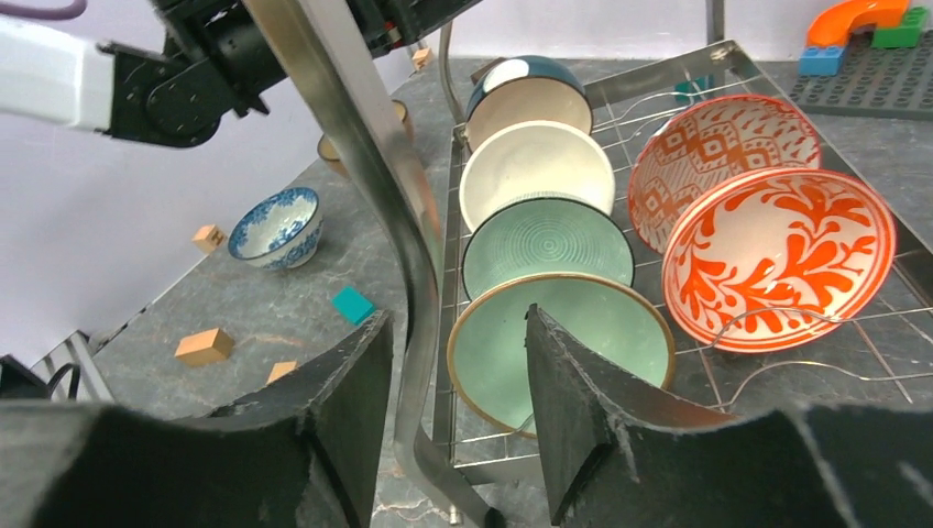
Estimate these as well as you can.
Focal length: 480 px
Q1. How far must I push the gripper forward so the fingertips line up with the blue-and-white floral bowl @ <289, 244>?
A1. The blue-and-white floral bowl @ <289, 244> is 0.264 metres ahead.

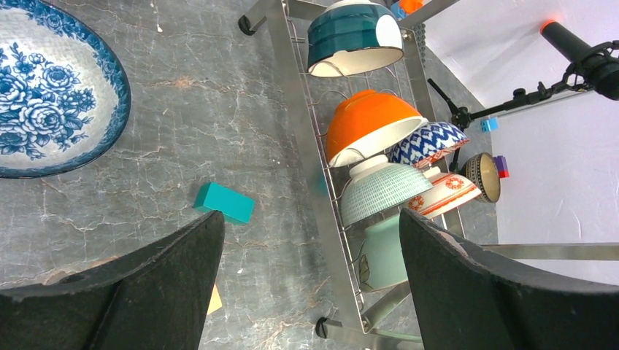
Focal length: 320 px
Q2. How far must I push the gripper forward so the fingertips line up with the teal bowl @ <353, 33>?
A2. The teal bowl @ <353, 33> is 0.226 metres ahead.

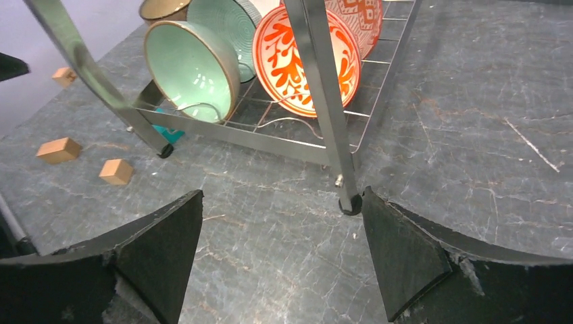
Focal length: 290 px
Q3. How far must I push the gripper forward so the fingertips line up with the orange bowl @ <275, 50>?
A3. The orange bowl @ <275, 50> is 0.197 metres ahead.

